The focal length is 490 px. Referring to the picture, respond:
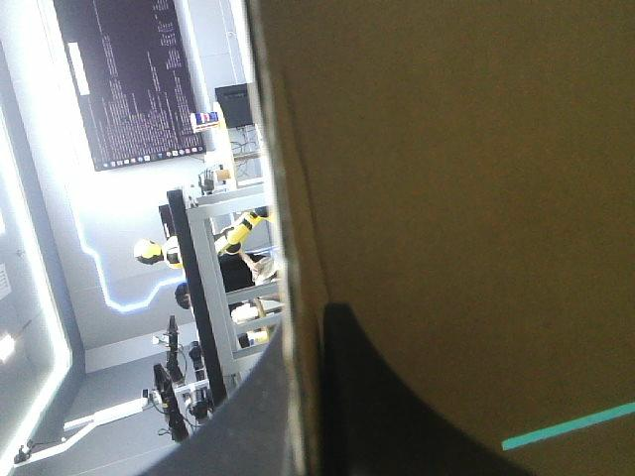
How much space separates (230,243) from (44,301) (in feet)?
7.329

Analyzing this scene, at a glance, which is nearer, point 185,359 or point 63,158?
point 185,359

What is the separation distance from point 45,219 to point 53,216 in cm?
8.0

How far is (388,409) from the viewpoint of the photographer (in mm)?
74

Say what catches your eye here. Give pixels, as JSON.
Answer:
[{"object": "board", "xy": [447, 198]}]

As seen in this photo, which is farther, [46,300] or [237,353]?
[46,300]

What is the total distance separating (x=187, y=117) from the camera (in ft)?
15.898

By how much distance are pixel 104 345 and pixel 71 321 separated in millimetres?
376

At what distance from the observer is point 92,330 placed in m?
4.665

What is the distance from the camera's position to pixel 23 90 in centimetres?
442.9

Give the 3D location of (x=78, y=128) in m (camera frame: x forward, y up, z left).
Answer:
(4.595, 0.792, 2.177)

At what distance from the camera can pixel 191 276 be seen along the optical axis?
165.1 cm

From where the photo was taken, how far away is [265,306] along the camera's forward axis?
3.350 metres

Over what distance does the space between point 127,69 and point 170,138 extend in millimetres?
734

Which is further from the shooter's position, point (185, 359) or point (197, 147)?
point (197, 147)

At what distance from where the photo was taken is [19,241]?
13.691 ft

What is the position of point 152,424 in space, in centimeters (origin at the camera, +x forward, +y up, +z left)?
(374.6, -160.3, 121.8)

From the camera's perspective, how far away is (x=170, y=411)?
5.619 feet
